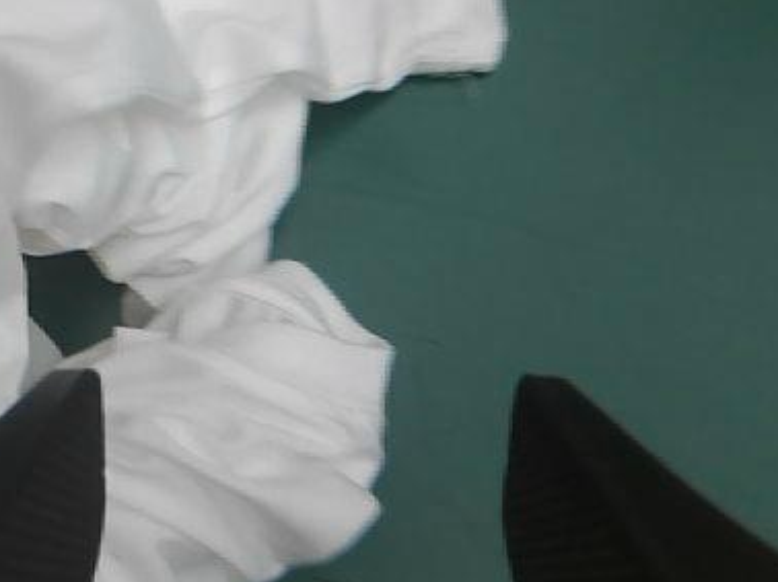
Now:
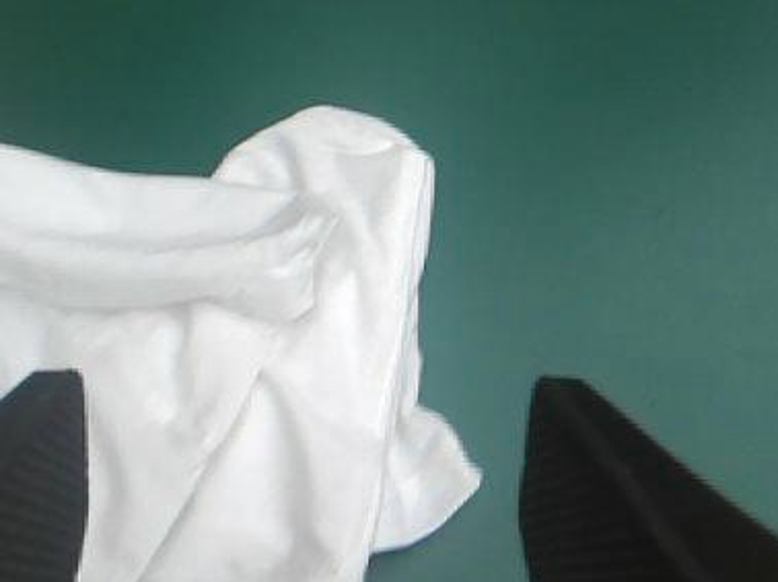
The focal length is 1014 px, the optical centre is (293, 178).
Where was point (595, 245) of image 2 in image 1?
out of view
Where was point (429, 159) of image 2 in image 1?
out of view
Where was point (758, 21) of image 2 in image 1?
out of view
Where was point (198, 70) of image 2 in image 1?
out of view
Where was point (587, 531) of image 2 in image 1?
on the gripper
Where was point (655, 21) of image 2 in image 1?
out of view
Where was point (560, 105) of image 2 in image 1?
out of view
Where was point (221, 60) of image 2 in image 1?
out of view
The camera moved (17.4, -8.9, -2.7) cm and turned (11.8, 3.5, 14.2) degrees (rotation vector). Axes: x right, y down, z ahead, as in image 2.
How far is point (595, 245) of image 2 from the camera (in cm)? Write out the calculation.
In image 1: out of view, so can't triangulate
Depth by eye ≈ 42.2 cm
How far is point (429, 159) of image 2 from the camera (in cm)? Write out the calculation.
In image 1: out of view, so can't triangulate
Depth by eye ≈ 43.4 cm
